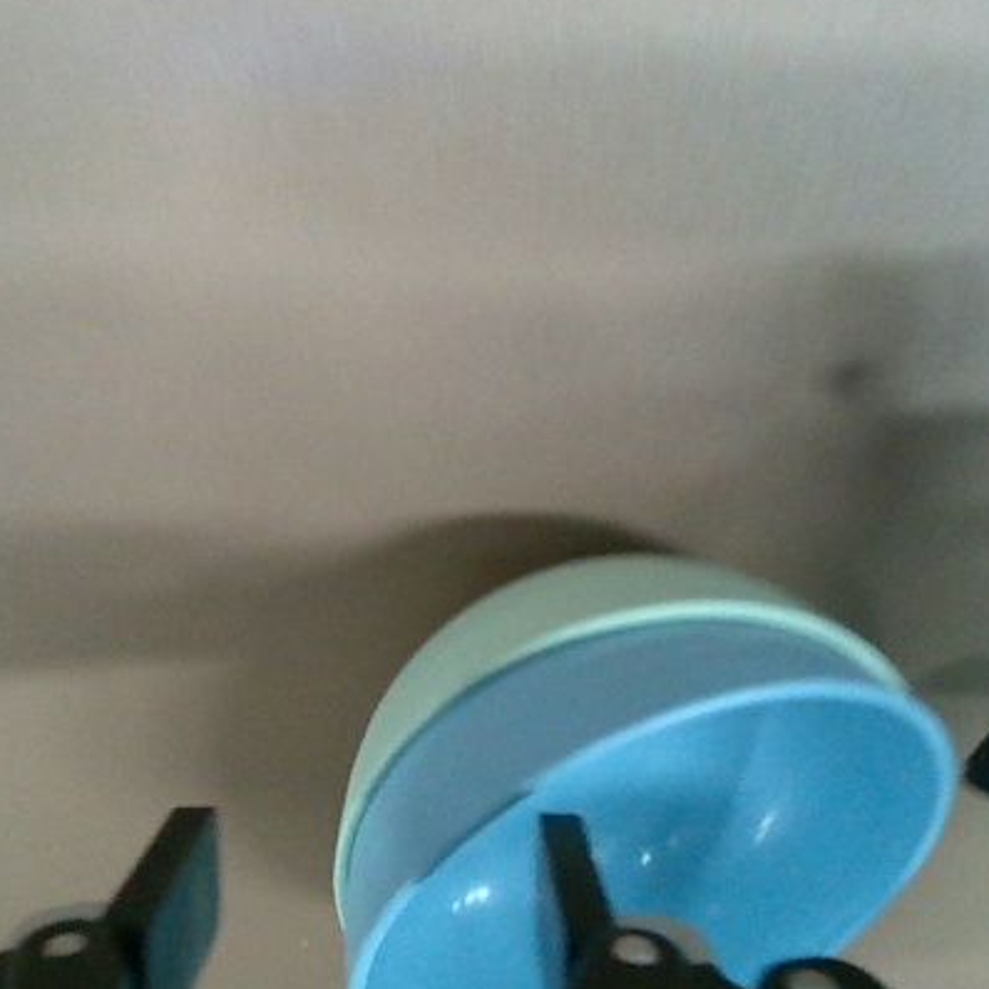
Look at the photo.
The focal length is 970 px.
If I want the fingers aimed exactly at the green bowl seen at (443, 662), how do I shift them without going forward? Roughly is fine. 1 centimeter to the right and 3 centimeters up, roughly.
